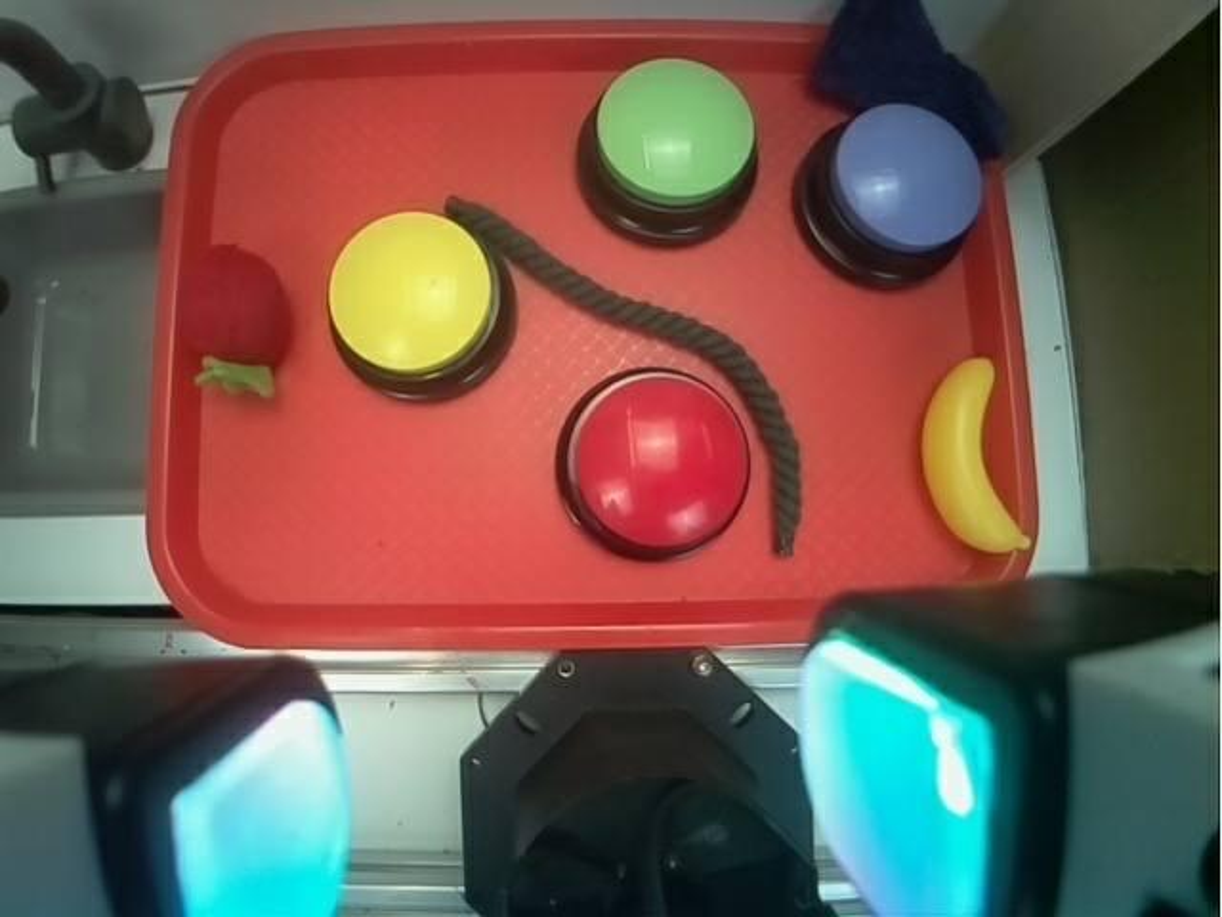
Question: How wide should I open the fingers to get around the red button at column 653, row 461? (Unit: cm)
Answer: 7.9 cm

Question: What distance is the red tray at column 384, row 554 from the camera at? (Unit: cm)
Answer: 28.0 cm

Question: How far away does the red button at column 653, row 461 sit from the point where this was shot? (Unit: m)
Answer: 0.250 m

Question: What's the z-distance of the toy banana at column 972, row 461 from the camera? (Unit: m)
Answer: 0.263 m

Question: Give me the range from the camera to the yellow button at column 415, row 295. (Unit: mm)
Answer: 255 mm

